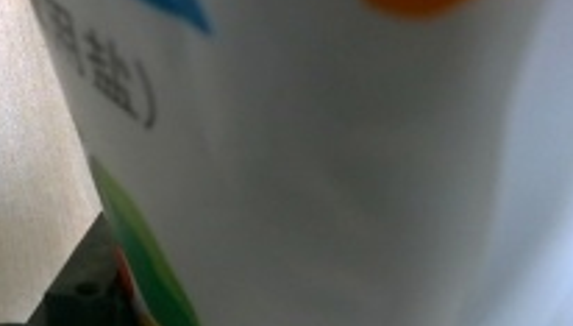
distance camera the bag at pixel <390, 146>
Tell me briefly. Answer: That's 1.7 in.
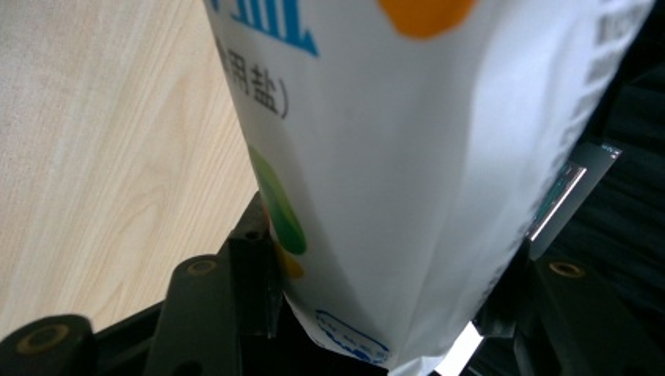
distance camera the bag at pixel <408, 157>
Tell me briefly. Answer: That's 1.9 in.
